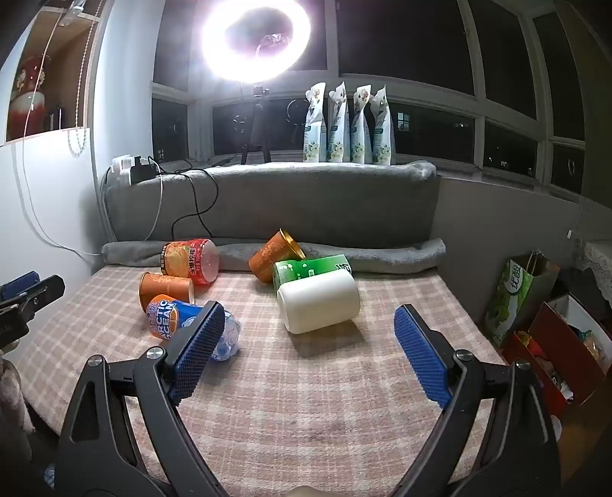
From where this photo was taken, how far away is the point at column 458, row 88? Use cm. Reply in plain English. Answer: Along the camera's viewing axis, the point at column 458, row 88 is 93.9 cm out.
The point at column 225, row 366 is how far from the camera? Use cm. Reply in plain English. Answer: From the viewpoint of this photo, the point at column 225, row 366 is 24.7 cm away.
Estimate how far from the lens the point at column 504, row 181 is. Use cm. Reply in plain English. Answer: In camera coordinates, the point at column 504, row 181 has a depth of 108.0 cm.
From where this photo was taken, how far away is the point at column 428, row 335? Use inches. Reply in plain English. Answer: The z-distance from the camera to the point at column 428, row 335 is 3.1 in.
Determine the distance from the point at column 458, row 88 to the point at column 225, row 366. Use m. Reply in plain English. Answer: Taking depth into account, the point at column 458, row 88 and the point at column 225, row 366 are 1.587 m apart.
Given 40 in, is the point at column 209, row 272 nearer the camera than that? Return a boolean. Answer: True
